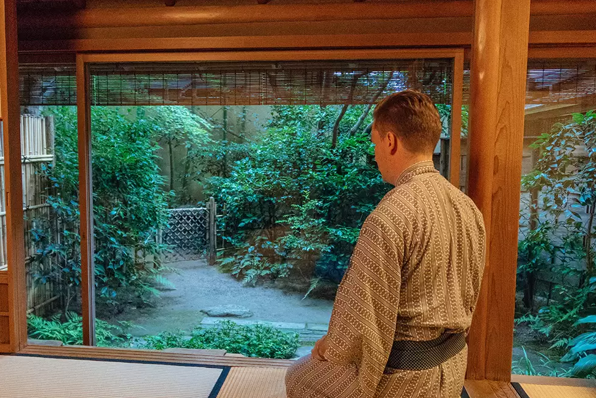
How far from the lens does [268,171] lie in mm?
4077

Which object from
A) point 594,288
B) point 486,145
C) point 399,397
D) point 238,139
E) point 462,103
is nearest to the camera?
point 399,397

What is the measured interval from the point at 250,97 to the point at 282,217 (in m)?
1.33

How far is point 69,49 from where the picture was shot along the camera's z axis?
282 cm

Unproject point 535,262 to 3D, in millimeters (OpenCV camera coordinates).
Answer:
(1914, 511, 3574)

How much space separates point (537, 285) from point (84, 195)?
358 centimetres

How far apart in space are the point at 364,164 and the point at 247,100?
4.07ft

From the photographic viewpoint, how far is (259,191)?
13.4ft

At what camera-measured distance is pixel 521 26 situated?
204cm

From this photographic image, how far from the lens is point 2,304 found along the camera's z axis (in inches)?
93.3

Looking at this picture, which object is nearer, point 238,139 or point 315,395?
point 315,395

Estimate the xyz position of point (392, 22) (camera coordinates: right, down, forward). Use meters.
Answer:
(0.60, -1.13, 2.75)

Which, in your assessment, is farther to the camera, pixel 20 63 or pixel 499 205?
pixel 20 63

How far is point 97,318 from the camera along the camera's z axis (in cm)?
412

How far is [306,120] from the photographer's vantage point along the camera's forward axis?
3.84 meters

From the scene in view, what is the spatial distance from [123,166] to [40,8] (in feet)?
5.41

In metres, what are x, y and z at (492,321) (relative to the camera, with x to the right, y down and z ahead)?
(0.96, 0.60, 2.17)

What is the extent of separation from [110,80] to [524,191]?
11.0 feet

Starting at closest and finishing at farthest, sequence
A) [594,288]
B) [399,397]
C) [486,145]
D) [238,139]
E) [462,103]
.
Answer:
1. [399,397]
2. [486,145]
3. [462,103]
4. [594,288]
5. [238,139]

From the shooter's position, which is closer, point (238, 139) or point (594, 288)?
point (594, 288)

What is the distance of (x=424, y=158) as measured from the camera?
1488 mm

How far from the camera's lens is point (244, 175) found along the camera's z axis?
13.7 feet

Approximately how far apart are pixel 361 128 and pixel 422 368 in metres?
2.50
